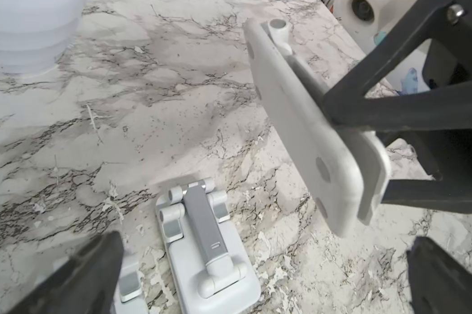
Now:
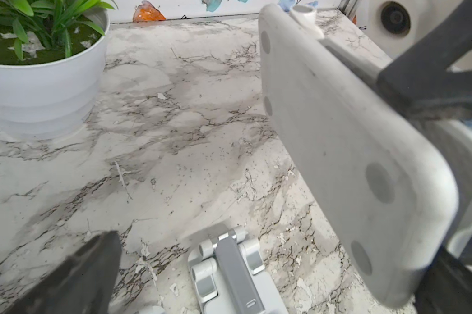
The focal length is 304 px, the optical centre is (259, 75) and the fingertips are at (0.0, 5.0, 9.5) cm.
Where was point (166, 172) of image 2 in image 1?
[139, 122]
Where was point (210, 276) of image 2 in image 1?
[177, 219]
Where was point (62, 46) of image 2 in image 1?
out of view
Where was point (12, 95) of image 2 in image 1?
out of view
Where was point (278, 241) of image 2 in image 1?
[243, 197]
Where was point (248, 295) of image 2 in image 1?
[213, 238]
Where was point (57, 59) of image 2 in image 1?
out of view
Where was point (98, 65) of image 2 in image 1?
[78, 3]
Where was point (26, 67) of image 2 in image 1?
out of view
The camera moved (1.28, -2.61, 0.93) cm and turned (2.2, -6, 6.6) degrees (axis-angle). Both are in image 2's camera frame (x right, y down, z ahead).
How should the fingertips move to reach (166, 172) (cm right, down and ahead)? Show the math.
Match in image 1: (139, 122)
Lens distortion: small, but non-square pixels can throw off triangulation
Depth ≈ 33.5 cm
Right of the camera ≈ -10.3 cm
Down from the camera ≈ 10.0 cm
From the fingertips = (right, down, depth) - fingertips = (-10.3, 10.0, 33.5) - (0.0, 5.0, 9.5) = (-10.3, 5.0, 24.0) cm
Would closing now pinch that exact spot? no
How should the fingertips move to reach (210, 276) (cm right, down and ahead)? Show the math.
Match in image 1: (177, 219)
Lens distortion: small, but non-square pixels can throw off triangulation
Depth ≈ 26.9 cm
Right of the camera ≈ -4.4 cm
Down from the camera ≈ 16.6 cm
From the fingertips = (right, down, depth) - fingertips = (-4.4, 16.6, 26.9) - (0.0, 5.0, 9.5) = (-4.4, 11.6, 17.4) cm
Would closing now pinch that exact spot? no
